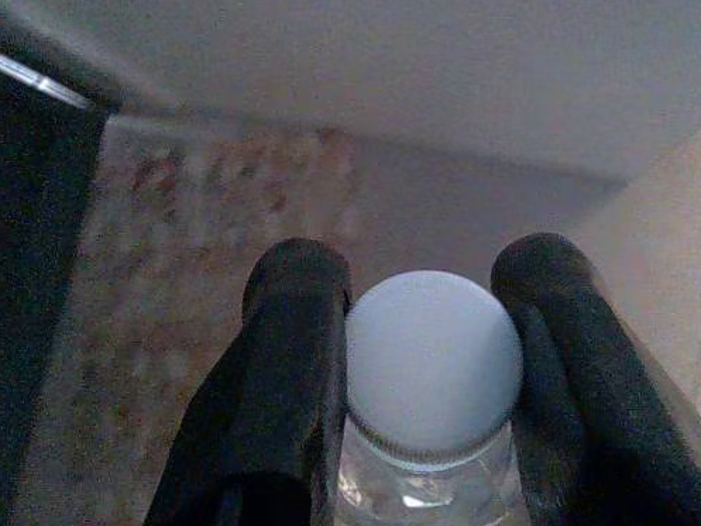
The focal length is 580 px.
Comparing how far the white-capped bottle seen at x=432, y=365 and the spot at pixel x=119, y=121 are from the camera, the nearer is the white-capped bottle seen at x=432, y=365.
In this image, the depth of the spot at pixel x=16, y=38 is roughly 586mm.
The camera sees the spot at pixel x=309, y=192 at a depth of 704mm.
